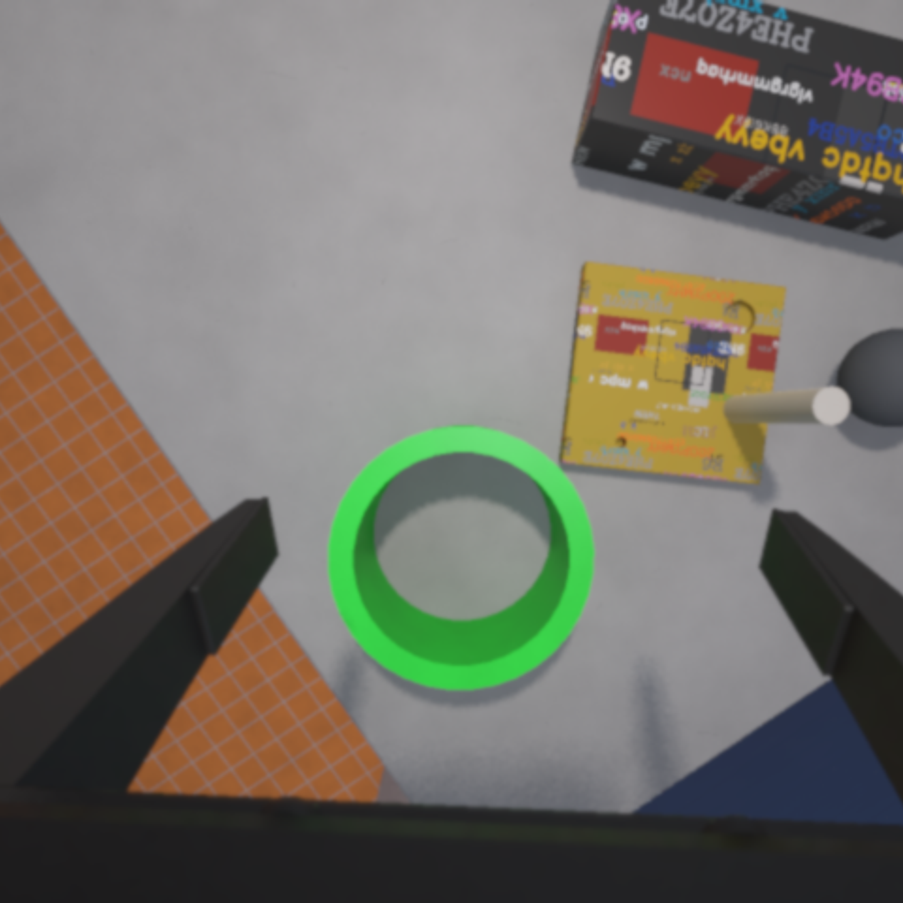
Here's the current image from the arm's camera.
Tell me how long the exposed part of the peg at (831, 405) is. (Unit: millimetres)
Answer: 64
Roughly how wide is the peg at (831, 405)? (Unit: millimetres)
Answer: 12
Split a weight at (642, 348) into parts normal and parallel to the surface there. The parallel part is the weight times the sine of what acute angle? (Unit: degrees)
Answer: 0
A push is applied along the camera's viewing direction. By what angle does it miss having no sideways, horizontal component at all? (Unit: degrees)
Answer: 3
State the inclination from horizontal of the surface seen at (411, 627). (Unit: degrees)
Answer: 90
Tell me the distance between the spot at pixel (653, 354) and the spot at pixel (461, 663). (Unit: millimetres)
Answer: 143
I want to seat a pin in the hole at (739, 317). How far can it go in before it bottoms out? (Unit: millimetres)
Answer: 4
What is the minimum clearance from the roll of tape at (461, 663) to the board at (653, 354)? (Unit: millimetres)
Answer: 5
